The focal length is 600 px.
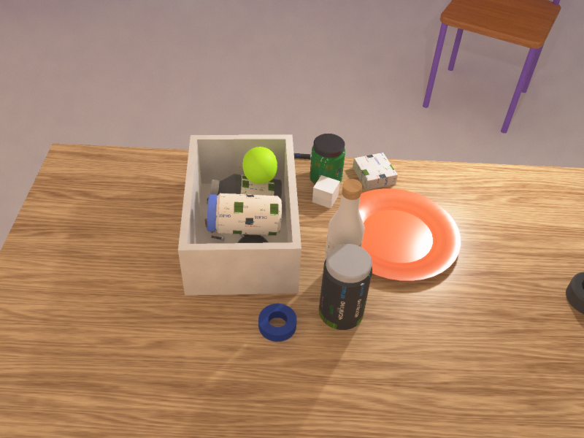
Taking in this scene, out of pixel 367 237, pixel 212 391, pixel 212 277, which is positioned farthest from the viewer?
pixel 367 237

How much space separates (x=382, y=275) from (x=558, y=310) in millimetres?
316

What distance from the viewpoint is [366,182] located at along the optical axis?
1.258 metres

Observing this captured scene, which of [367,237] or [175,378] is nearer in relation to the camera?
[175,378]

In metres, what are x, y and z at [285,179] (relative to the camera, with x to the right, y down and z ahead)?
(-0.014, -0.079, 1.229)

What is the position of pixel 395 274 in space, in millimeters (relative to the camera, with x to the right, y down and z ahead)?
(187, 101, 1094)

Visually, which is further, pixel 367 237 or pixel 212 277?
pixel 367 237

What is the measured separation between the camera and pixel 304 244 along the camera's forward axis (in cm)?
115.6

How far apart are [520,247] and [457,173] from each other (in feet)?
0.751

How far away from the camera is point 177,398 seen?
0.926m

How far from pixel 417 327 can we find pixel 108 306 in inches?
20.92

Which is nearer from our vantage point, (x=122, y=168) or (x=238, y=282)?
(x=238, y=282)

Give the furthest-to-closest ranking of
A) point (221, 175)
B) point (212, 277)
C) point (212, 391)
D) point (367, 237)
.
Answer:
point (221, 175) → point (367, 237) → point (212, 277) → point (212, 391)

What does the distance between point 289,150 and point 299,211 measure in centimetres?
13.0

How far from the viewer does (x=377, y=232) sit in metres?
1.179

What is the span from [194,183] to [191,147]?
8.5cm

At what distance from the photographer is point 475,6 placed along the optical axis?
2638mm

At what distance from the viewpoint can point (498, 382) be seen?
0.965 m

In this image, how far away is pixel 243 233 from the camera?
3.494 feet

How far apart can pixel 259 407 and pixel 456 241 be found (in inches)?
19.61

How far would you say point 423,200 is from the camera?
123.3 centimetres

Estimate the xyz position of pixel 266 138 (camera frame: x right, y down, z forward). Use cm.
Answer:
(-5.1, -15.8, 118.6)

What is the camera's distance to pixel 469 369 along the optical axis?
980 millimetres
